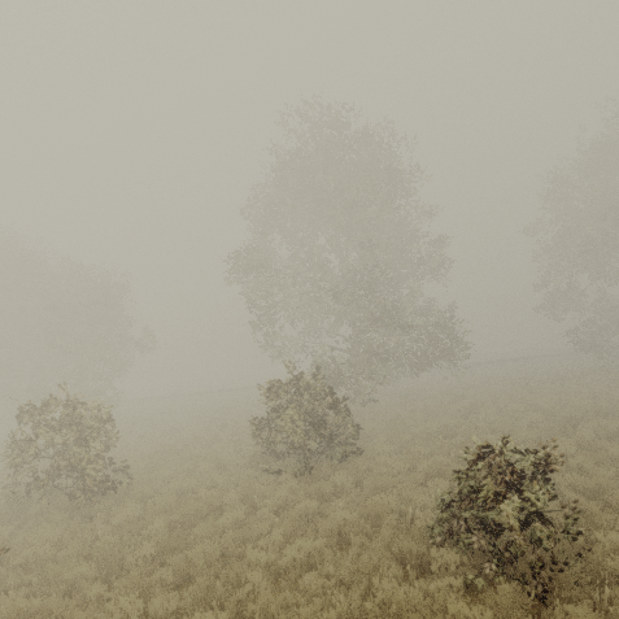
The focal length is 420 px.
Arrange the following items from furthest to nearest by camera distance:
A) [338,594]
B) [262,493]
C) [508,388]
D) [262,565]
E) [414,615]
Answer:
[508,388] > [262,493] > [262,565] > [338,594] > [414,615]

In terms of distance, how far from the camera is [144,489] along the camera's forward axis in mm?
12002

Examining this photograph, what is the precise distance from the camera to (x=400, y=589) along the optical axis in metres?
5.95

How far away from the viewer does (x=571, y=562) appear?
22.1ft

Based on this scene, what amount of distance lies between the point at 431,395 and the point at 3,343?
2828 cm

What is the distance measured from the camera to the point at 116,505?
11.7 m

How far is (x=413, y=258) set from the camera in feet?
86.5

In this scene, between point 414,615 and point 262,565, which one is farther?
point 262,565

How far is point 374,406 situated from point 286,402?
12884 millimetres

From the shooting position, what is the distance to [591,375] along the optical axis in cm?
2691

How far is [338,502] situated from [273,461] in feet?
15.7

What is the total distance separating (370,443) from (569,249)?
27.2m

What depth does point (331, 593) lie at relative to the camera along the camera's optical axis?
6.68 m

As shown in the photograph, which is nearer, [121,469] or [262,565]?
[262,565]

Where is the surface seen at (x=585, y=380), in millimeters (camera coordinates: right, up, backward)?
(16610, -4321, -25727)

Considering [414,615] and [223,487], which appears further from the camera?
[223,487]

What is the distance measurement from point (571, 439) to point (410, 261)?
45.2 feet

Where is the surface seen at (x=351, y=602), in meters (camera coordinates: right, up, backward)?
(0.61, -4.39, -6.22)

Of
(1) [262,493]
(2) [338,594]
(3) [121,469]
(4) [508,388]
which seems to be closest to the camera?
(2) [338,594]

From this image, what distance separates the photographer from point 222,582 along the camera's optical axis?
727cm

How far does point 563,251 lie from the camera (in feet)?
105
